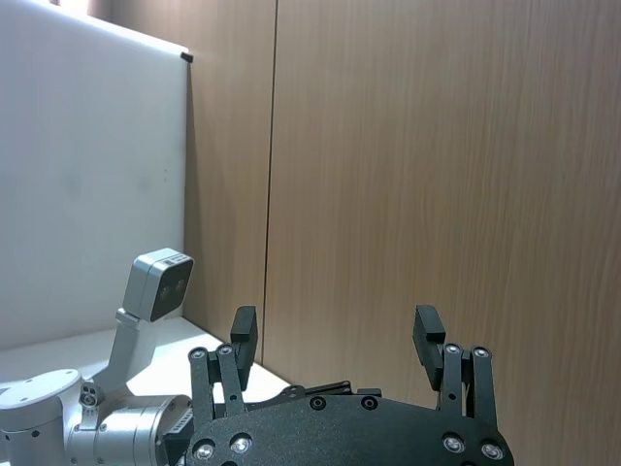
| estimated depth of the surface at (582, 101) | 14.1 inches |
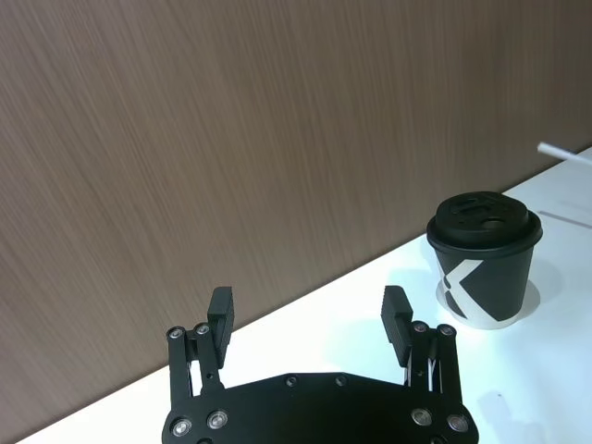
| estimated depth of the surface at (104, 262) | 13.7 inches |
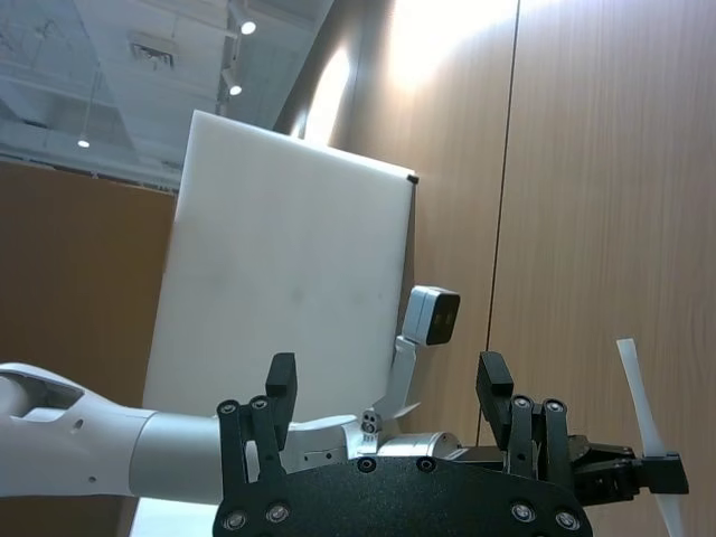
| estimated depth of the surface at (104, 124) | 179.4 inches |
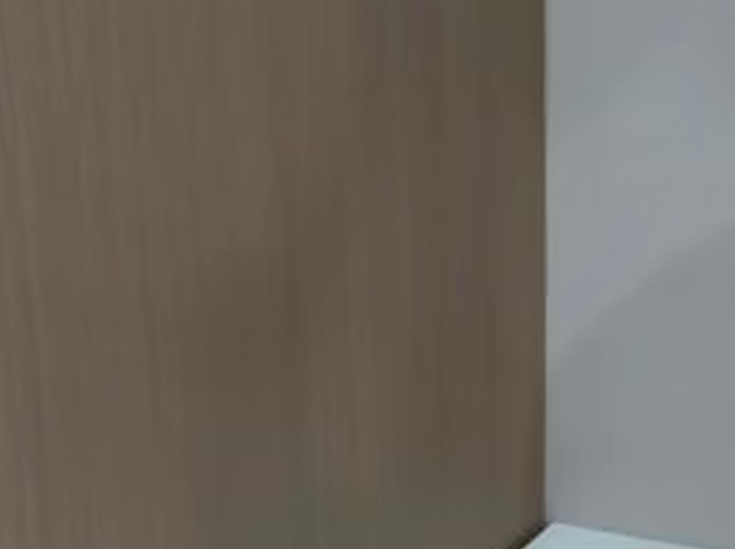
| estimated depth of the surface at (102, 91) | 14.9 inches |
